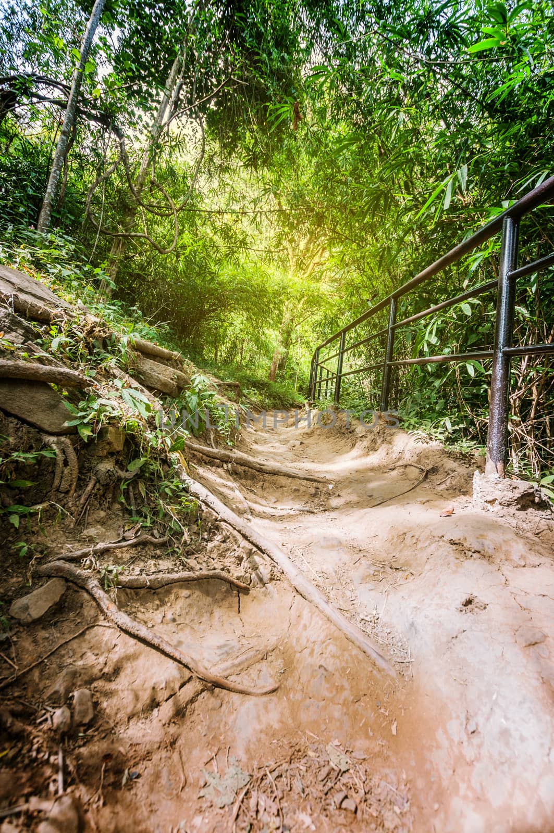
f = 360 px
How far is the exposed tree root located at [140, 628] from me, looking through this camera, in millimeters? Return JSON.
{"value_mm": 984}
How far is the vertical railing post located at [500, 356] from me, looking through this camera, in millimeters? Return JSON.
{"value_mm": 1386}
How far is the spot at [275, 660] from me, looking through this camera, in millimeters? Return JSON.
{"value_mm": 1018}
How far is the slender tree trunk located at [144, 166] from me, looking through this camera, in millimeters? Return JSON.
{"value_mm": 4027}
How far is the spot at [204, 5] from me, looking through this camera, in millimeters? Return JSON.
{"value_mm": 3570}
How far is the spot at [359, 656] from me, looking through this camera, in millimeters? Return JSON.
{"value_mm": 1022}
